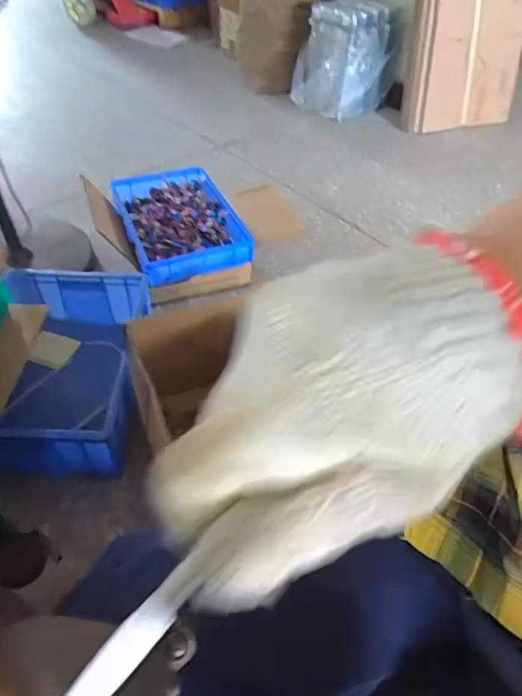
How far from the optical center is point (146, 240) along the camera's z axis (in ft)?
4.252

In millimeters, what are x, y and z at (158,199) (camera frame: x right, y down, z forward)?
(-290, -422, 1392)

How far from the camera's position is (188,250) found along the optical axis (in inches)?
48.85

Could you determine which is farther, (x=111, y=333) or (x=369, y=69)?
(x=369, y=69)

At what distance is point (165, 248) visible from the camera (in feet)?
4.133

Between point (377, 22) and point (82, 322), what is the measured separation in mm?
1577

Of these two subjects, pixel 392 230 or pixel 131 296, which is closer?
pixel 131 296

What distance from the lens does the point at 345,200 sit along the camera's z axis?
72.05 inches

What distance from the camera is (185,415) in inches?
42.52

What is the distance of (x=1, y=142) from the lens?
79.31 inches

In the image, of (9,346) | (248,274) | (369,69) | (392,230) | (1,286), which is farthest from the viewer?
(369,69)

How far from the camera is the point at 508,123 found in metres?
2.274

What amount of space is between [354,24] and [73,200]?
1201 mm

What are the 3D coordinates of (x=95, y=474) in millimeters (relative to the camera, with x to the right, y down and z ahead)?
(-340, 260, 1005)

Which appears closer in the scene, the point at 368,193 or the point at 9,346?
the point at 9,346

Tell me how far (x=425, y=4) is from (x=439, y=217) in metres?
0.955

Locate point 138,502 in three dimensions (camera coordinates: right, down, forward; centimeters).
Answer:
(-24.9, 31.5, 99.7)

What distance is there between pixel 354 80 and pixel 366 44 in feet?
0.479

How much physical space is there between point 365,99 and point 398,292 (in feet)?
7.513

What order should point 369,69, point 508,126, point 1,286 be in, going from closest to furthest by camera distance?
1. point 1,286
2. point 369,69
3. point 508,126

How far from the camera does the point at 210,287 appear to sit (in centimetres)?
136.3

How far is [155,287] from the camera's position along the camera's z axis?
51.05 inches

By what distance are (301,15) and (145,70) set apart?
35.27 inches
